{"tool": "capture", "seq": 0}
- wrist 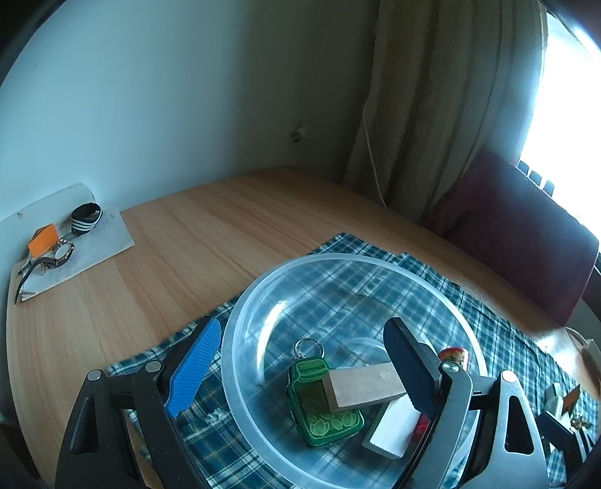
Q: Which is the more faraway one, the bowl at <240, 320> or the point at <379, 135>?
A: the point at <379, 135>
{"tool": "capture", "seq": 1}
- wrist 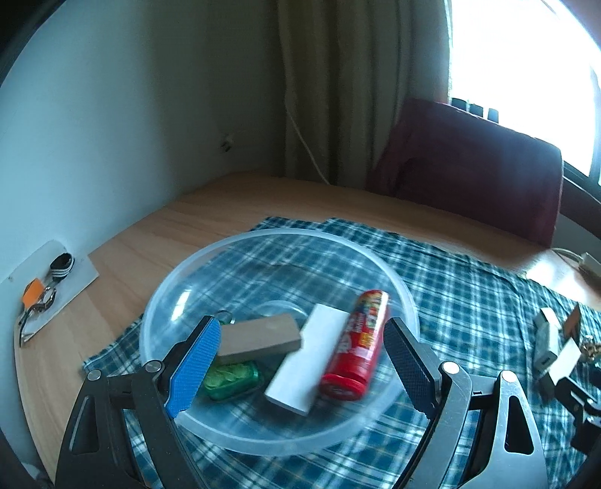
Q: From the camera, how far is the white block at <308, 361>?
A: about 15.2 centimeters
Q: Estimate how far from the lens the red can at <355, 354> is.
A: about 13.9 centimeters
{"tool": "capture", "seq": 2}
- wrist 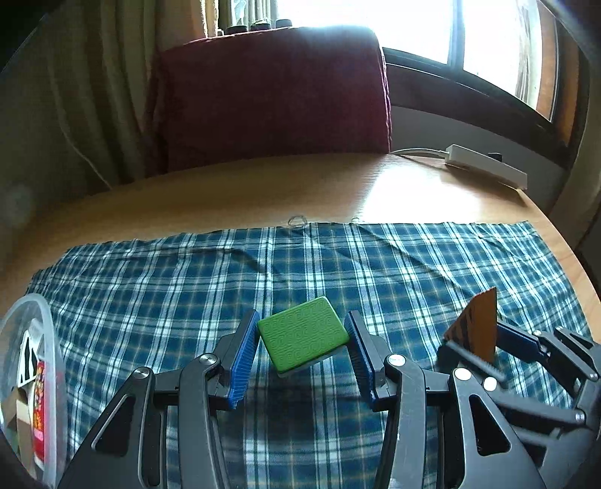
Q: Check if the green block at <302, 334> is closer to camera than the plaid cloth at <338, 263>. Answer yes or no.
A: yes
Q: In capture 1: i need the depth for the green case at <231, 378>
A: about 13.5 centimeters
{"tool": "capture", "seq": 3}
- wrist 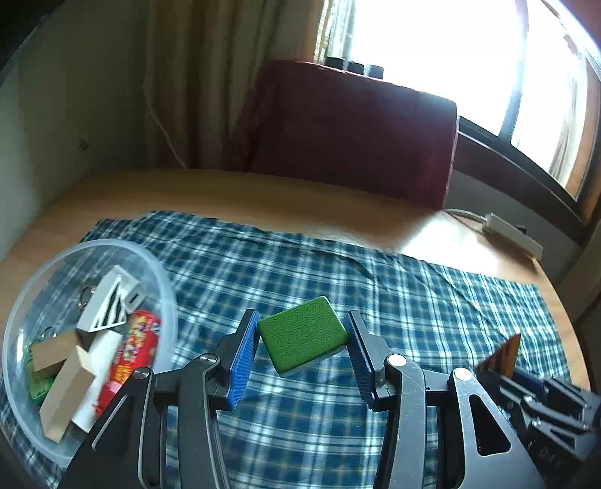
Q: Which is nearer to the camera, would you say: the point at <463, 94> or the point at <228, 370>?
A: the point at <228, 370>
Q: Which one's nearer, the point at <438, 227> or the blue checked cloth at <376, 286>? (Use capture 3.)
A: the blue checked cloth at <376, 286>
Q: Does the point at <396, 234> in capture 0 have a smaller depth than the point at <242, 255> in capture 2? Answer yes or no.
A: no
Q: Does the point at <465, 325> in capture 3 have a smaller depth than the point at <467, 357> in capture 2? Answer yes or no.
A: no
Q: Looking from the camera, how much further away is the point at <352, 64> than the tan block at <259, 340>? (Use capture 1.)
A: about 32.4 centimeters
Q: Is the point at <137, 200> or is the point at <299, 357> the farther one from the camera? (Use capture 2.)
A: the point at <137, 200>
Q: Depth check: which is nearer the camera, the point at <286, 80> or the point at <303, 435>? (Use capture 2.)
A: the point at <303, 435>
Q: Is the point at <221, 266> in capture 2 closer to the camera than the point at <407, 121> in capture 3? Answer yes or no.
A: yes
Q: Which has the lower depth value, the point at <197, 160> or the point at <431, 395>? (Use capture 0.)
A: the point at <431, 395>
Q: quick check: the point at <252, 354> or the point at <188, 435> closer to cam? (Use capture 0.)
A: the point at <188, 435>
